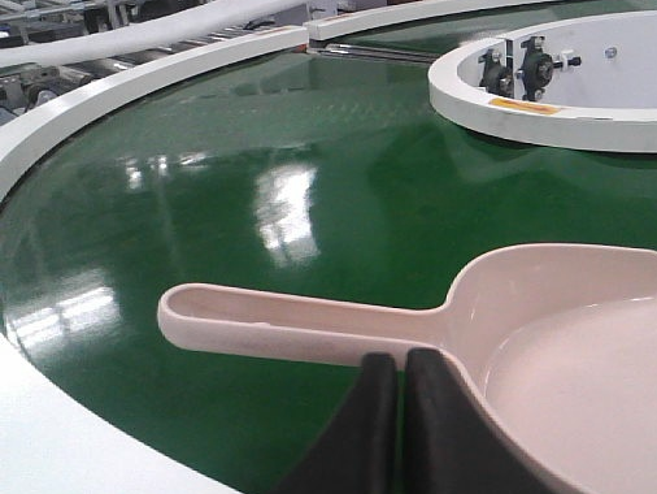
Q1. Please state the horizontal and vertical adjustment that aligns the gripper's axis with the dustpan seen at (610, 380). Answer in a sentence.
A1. Go 114 mm to the right and 124 mm down.

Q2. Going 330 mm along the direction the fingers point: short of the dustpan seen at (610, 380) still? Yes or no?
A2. no

